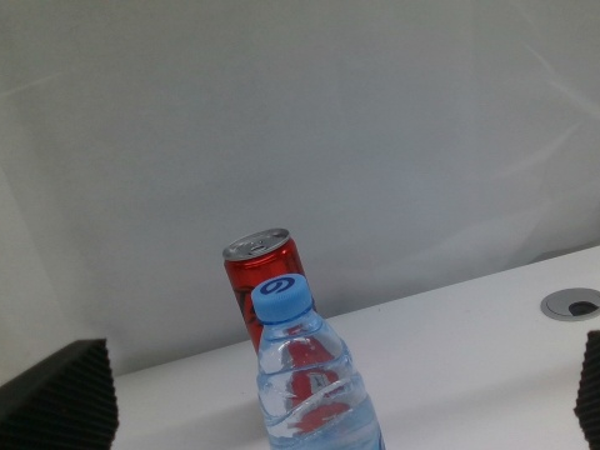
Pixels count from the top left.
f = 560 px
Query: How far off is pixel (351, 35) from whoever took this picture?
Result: About 552 mm.
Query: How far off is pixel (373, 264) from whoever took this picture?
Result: About 633 mm.
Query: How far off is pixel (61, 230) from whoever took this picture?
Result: About 592 mm.
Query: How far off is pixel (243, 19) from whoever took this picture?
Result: About 541 mm.
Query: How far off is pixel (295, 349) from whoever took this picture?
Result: About 295 mm.
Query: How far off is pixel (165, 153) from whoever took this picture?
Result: About 576 mm.
